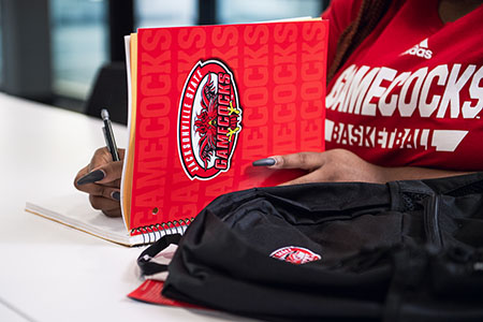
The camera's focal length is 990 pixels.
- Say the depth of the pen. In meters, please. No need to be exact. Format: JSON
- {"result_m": 1.2}
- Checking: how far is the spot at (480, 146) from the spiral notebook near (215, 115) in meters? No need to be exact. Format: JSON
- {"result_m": 0.4}
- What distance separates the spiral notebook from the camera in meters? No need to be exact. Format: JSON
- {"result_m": 1.2}
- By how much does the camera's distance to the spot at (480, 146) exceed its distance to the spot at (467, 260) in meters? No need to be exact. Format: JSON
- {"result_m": 0.4}
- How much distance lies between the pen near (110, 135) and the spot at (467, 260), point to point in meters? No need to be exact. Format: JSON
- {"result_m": 0.5}
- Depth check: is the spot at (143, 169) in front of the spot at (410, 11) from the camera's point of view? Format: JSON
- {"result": true}
